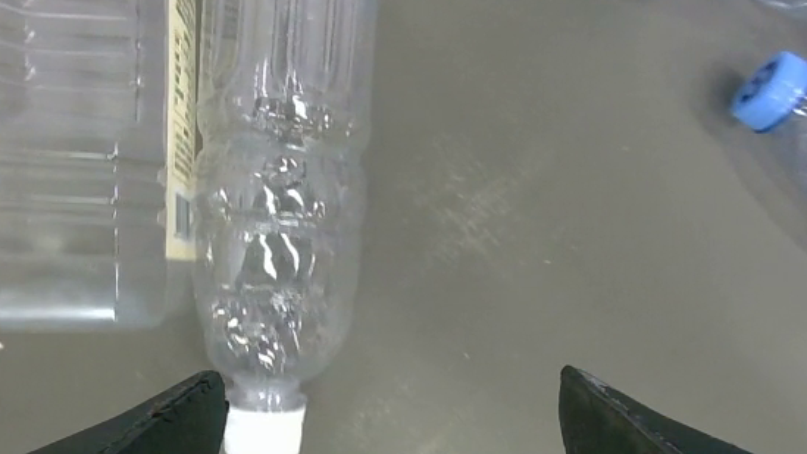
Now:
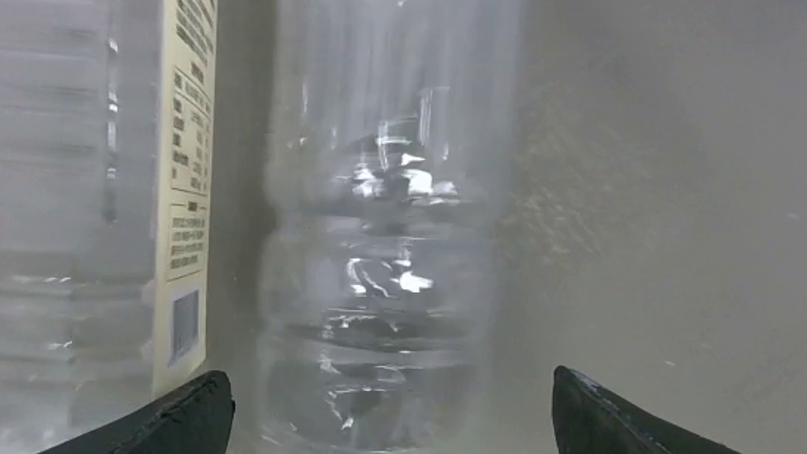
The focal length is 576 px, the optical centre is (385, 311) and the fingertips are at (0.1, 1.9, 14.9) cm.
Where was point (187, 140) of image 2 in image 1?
[182, 82]
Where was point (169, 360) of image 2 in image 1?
[174, 235]
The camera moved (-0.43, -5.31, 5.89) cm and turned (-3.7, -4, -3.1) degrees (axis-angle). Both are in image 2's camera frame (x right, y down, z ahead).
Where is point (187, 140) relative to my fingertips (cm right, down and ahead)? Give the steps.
Match in image 1: (182, 82)
Lens distortion: small
With the camera's turn undone = (182, 82) rotated by (3.7, 4, 3.1) degrees = (235, 33)
Disparity in y = 33 − 140 = -107 px
Pixels from centre = 33 − 311 = -278 px
Depth = (focal length × move down − pixels from centre × move ahead) ÷ disparity = (576 × (-5.31) − (-278) × 5.89) ÷ (-107) = (-3058.56 − (-1637.42)) ÷ (-107) = -1421.14 ÷ (-107) = 13.3 cm
Right of the camera = (x − centre x) × depth ÷ focal length = (187 − 385) × 13.3 ÷ 576 = -4.6 cm
Down from the camera = (y − centre y) × depth ÷ focal length = (140 − 311) × 13.3 ÷ 576 = -3.9 cm
From the fingertips = (right, down, depth) − fingertips = (-4.6, -3.9, 13.3) − (0.1, 1.9, 14.9) = (-4.7, -5.8, -1.6) cm
Between the fingers? no
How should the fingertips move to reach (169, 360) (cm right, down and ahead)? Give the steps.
Match in image 1: (174, 235)
Lens distortion: small
With the camera's turn undone = (174, 235) rotated by (3.7, 4, 3.1) degrees = (222, 189)
Disparity in y = 189 − 360 = -171 px
Pixels from centre = 189 − 311 = -122 px
Depth = (focal length × move down − pixels from centre × move ahead) ÷ disparity = (576 × (-5.31) − (-122) × 5.89) ÷ (-171) = (-3058.56 − (-718.58)) ÷ (-171) = -2339.98 ÷ (-171) = 13.7 cm
Right of the camera = (x − centre x) × depth ÷ focal length = (169 − 385) × 13.7 ÷ 576 = -5.1 cm
Down from the camera = (y − centre y) × depth ÷ focal length = (360 − 311) × 13.7 ÷ 576 = 1.2 cm
From the fingertips = (right, down, depth) − fingertips = (-5.1, 1.2, 13.7) − (0.1, 1.9, 14.9) = (-5.2, -0.7, -1.2) cm
Between the fingers? no
